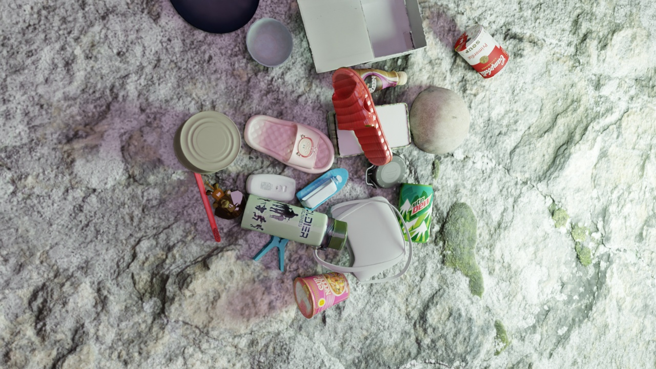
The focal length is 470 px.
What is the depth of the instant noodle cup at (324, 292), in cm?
110.2
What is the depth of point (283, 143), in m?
1.041
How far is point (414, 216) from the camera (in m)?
1.144
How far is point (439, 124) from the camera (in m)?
1.171
